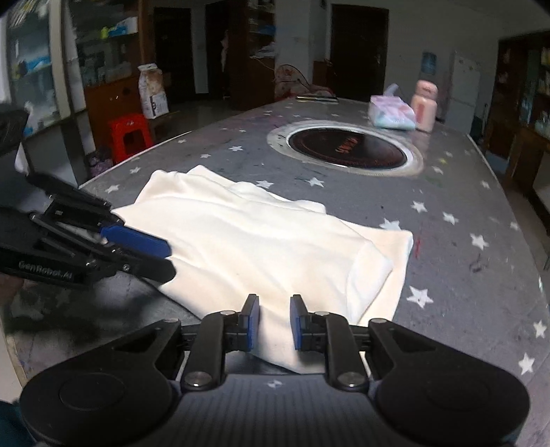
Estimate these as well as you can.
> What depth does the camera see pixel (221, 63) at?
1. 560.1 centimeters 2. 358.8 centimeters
2.
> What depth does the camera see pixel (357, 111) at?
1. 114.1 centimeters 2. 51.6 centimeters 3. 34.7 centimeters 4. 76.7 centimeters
4.
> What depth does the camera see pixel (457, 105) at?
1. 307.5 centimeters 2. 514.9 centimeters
1.
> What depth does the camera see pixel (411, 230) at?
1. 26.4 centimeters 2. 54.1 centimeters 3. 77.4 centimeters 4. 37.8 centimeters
1.
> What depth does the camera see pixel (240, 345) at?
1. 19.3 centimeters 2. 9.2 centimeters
2.
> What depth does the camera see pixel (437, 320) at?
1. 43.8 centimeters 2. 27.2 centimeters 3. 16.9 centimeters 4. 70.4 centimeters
3.
